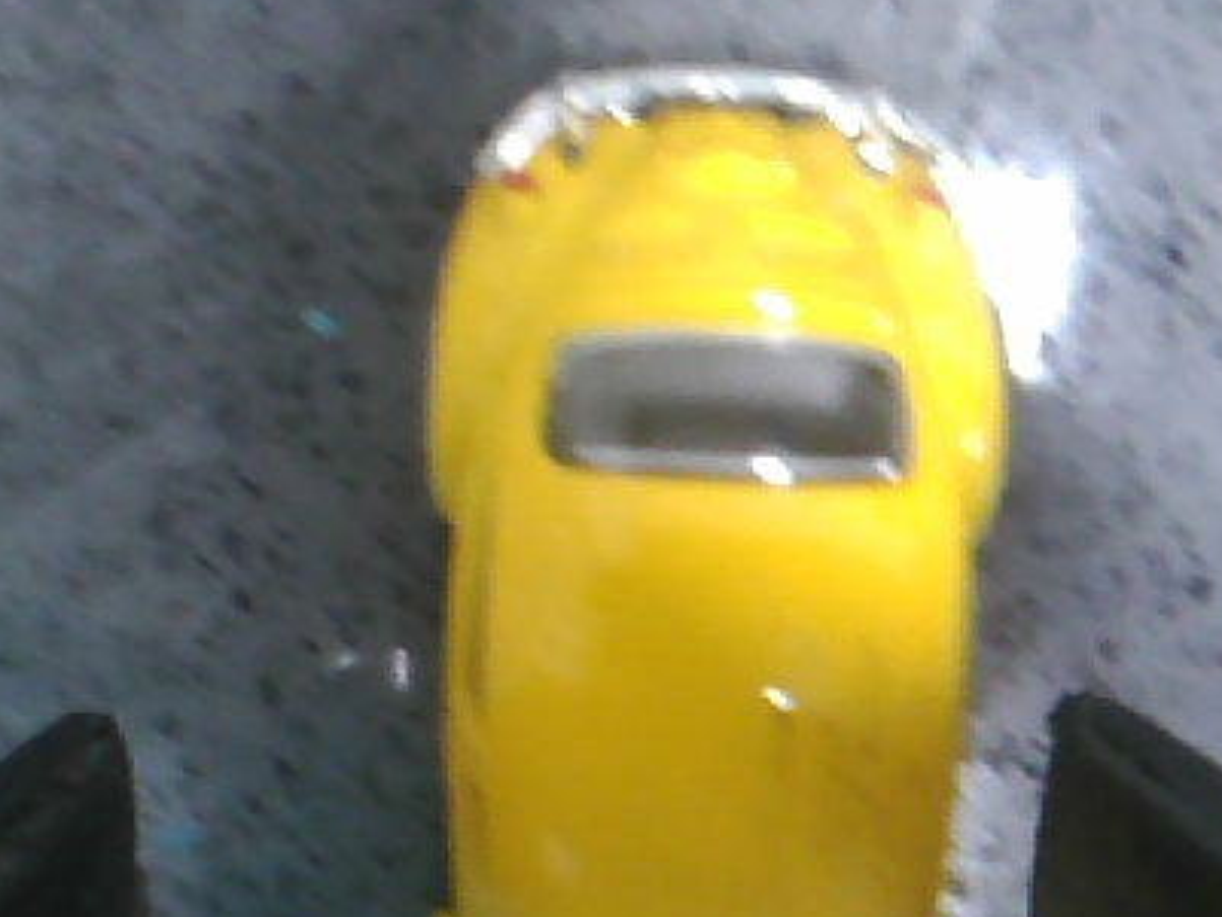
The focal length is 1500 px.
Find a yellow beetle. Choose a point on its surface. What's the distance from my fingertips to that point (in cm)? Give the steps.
Where the fingertips would meet: at (570, 887), depth ≈ 11.6 cm
Yellow beetle: at (717, 382), depth ≈ 10.2 cm
Forward = object depth − fingertip depth = 10.2 − 11.6 = -1.4 cm
Right of the fingertips ≈ 1.0 cm
Down from the fingertips ≈ -3.8 cm
Total distance = √(forward² + right² + down²) = √((-1.4)² + 1.0² + (-3.8)²) = 4.2 cm
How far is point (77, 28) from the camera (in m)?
0.128
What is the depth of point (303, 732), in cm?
14.2
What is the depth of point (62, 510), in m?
0.138
